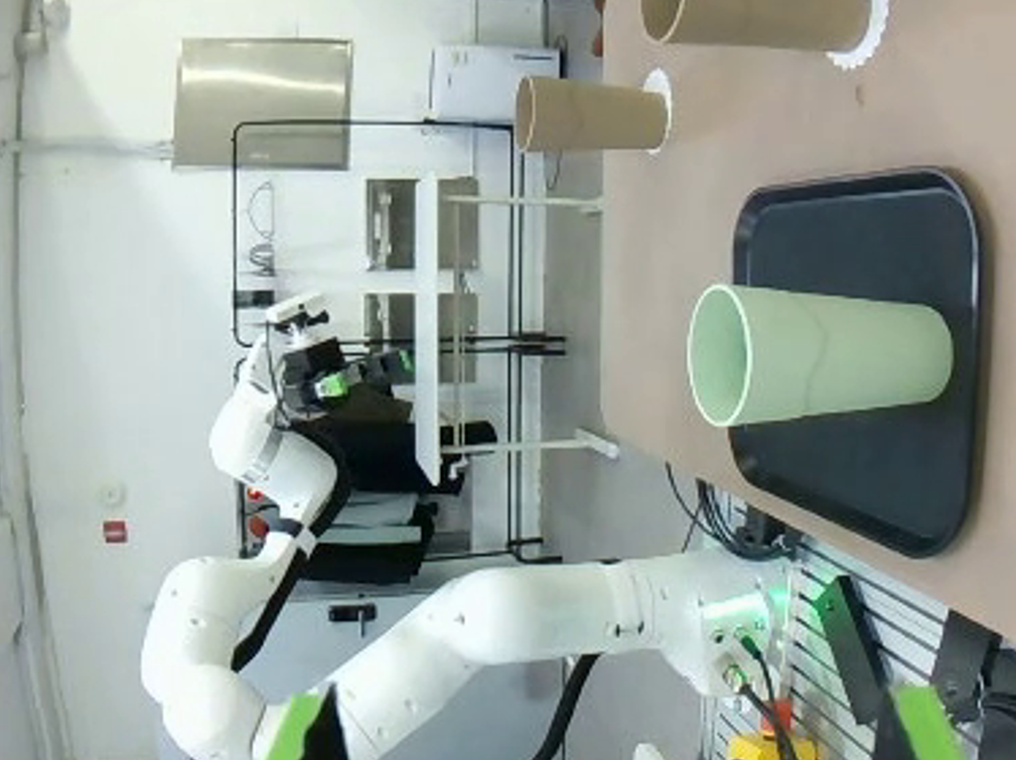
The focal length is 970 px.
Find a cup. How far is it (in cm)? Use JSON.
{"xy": [772, 356], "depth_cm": 55.2}
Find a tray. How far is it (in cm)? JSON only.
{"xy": [886, 473], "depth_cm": 68.1}
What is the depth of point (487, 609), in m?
1.02
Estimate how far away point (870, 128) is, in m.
0.68
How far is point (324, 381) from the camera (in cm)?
118.6
